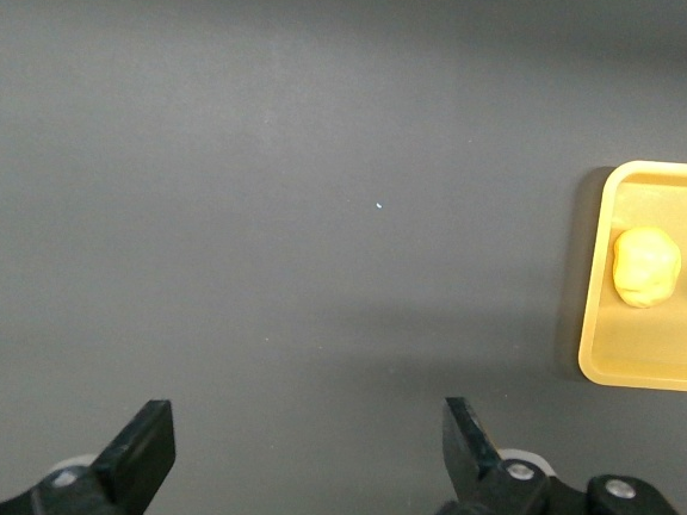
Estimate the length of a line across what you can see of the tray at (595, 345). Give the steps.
Actual size ≈ 26.4 cm
Edge pixels: (646, 388), (662, 162)
Apparent size = √((662 - 646)² + (388 - 162)²) = 227 px
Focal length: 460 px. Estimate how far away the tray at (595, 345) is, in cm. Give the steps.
Depth = focal length · actual size / apparent size = 460 · 26.4 / 227 = 53.5 cm
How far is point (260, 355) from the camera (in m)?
0.575
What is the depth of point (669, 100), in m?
0.520
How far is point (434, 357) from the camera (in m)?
0.569
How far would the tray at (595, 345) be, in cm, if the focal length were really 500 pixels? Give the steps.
Depth = focal length · actual size / apparent size = 500 · 26.4 / 227 = 58.1 cm
